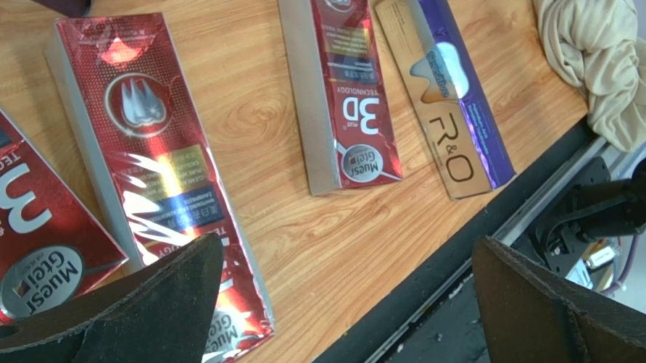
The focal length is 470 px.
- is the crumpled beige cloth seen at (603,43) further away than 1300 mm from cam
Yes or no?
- no
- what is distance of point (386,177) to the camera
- 335 mm
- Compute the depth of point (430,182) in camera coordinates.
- 417 mm
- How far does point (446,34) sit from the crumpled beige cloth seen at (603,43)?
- 271 mm
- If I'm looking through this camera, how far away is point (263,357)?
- 303 mm
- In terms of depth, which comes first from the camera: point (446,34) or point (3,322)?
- point (3,322)
